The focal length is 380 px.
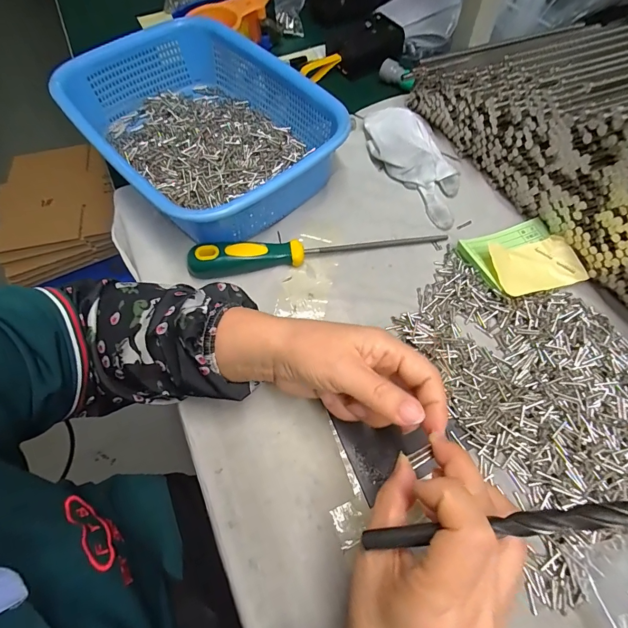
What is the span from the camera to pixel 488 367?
31.5cm

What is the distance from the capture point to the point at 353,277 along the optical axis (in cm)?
36.3

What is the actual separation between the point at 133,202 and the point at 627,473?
494 millimetres

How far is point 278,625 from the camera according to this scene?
23.7cm

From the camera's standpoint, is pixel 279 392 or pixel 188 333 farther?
pixel 279 392

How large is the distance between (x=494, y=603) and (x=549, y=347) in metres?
0.219

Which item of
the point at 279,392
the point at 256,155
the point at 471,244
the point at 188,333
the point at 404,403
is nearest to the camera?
the point at 404,403

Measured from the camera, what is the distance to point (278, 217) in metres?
0.379

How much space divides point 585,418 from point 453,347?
104 mm

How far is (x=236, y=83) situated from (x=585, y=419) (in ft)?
1.671

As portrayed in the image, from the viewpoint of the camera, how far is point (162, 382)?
273 millimetres

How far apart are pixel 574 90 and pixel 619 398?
250 mm

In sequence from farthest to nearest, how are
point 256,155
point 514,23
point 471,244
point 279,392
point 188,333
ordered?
point 514,23 > point 256,155 > point 471,244 > point 279,392 > point 188,333

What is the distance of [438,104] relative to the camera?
0.424 meters

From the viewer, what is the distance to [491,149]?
1.316 feet

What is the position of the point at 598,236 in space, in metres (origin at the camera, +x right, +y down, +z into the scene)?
(0.253, -0.069, 0.333)

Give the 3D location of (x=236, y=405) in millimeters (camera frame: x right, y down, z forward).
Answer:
(-61, 73, 296)

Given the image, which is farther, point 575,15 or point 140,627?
point 575,15

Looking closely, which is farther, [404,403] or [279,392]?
[279,392]

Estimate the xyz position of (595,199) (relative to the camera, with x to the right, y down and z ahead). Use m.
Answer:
(0.242, -0.099, 0.322)

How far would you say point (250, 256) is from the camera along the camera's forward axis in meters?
0.349

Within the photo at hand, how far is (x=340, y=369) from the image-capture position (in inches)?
8.65

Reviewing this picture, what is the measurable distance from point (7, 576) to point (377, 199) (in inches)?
15.64
